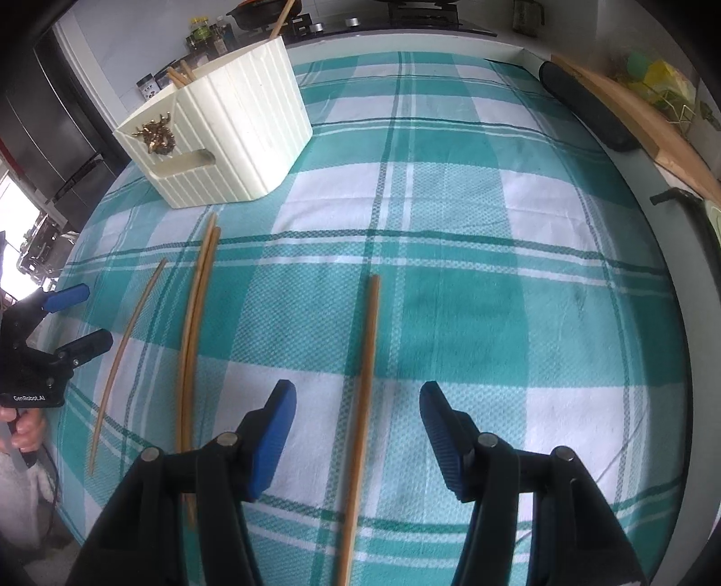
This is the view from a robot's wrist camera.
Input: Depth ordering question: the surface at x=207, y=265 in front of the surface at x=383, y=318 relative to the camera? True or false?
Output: False
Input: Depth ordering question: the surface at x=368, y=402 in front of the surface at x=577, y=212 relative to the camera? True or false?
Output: True
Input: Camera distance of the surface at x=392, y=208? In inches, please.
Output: 7.4 inches or so.
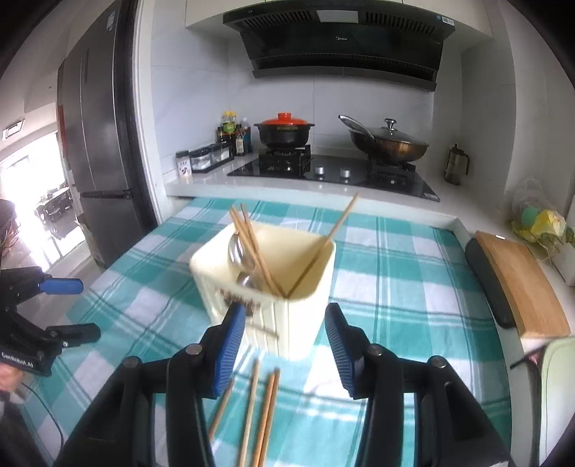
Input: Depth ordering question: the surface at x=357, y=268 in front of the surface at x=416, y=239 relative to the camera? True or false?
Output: True
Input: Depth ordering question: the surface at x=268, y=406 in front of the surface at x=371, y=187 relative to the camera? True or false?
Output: True
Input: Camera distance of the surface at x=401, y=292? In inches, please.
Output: 14.2 inches or so.
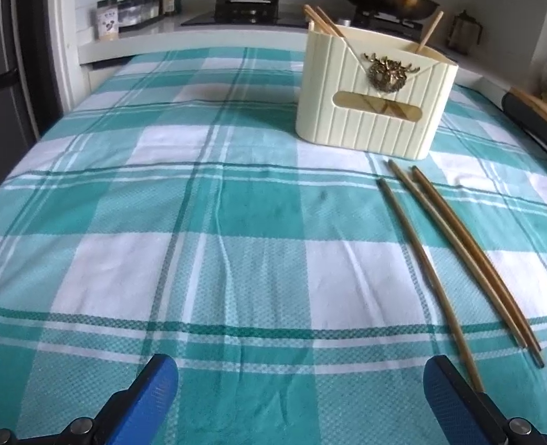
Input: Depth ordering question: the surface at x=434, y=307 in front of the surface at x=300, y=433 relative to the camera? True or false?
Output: False
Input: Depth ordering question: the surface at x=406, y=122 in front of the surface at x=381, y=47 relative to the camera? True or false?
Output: False
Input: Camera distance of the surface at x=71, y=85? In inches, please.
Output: 25.1 inches or so.
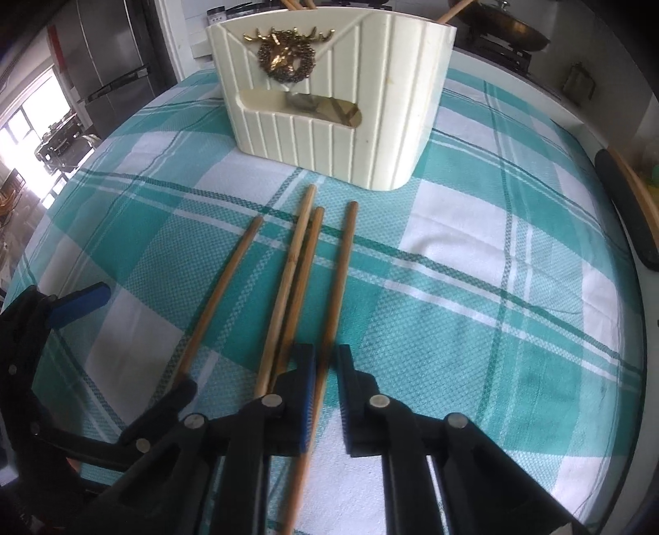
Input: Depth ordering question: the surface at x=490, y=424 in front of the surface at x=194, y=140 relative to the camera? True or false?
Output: True
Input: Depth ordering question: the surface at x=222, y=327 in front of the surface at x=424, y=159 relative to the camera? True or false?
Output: True
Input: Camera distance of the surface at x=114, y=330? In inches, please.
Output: 5.1 inches or so.
